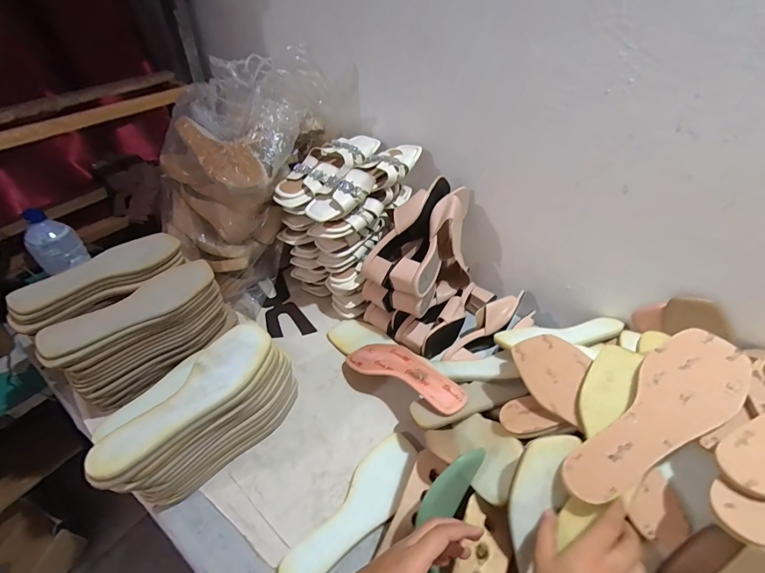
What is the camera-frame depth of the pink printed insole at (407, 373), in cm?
61.3
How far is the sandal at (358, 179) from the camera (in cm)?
67.1
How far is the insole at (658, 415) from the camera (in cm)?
38.2
